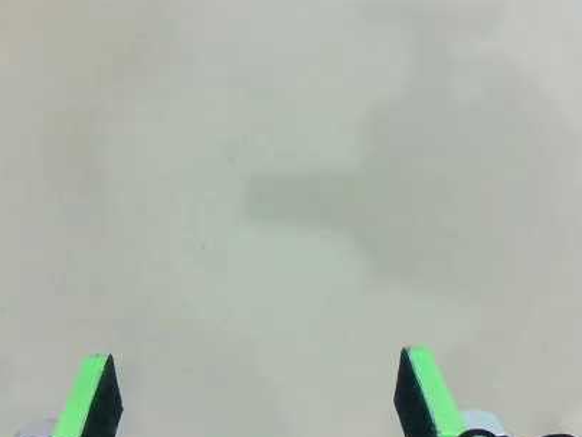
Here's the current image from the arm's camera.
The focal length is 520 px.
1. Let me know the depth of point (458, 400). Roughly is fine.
The camera is 34 centimeters from point (458, 400).
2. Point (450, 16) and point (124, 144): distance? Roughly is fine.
Approximately 23 centimeters.
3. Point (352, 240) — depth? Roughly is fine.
Close to 33 centimeters.
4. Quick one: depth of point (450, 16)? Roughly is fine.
Estimated at 30 centimeters.
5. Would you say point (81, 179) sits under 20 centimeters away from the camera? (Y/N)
N
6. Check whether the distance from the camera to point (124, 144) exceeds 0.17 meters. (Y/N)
Y
